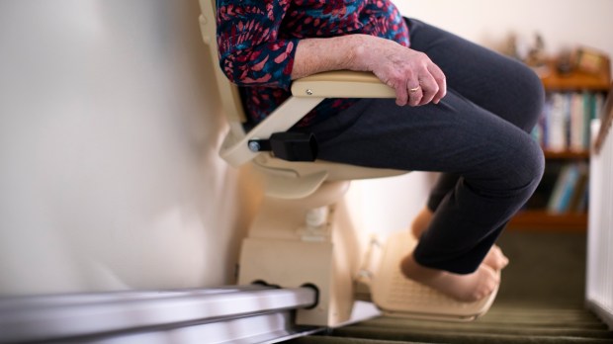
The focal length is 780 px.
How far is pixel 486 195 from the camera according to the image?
1.53 meters

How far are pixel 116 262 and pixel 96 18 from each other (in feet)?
1.32

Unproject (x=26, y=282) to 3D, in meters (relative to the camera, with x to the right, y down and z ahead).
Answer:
(-0.38, 0.15, 1.05)

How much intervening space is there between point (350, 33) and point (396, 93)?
0.22 meters

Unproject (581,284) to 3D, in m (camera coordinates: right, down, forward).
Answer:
(1.18, 0.48, 3.34)

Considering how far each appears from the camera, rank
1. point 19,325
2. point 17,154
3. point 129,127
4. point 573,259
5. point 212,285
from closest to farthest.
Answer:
point 19,325 < point 17,154 < point 129,127 < point 212,285 < point 573,259

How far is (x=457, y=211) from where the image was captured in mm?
1592

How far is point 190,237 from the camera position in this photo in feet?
5.23

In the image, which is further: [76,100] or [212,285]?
[212,285]

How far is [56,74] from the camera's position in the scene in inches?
44.3

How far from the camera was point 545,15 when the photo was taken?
12.1 ft

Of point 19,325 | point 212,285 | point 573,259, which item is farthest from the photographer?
point 573,259

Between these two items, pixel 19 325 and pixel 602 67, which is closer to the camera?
pixel 19 325

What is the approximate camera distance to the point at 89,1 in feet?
3.97

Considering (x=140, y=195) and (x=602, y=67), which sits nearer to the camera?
(x=140, y=195)

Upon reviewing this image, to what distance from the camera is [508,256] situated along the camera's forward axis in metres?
3.53

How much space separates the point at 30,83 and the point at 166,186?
0.46m

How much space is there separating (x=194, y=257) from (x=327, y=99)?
1.47 ft

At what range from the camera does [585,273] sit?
3398 mm

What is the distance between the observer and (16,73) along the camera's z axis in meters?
1.03

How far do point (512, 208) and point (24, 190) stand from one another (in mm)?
932

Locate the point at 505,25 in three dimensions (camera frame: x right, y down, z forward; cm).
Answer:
(95, -70, 370)

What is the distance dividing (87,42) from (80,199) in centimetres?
24
